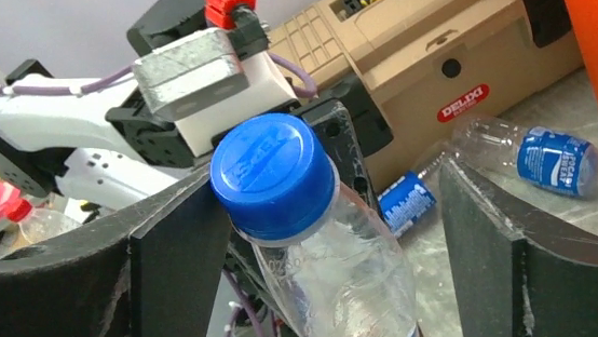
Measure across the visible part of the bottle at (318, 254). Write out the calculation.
Physical span ≈ 3.8 cm
Endpoints: (266, 283), (380, 220)
Span in the image = √((380 - 266)² + (283 - 220)²) = 130 px
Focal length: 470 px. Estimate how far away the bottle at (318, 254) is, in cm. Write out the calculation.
Depth = focal length × physical span / span in the image = 470 × 3.8 / 130 = 13.7 cm
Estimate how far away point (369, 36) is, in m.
0.554
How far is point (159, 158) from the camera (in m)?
0.361
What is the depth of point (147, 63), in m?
0.200
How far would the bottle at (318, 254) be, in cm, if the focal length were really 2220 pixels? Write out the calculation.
Depth = focal length × physical span / span in the image = 2220 × 3.8 / 130 = 64.9 cm
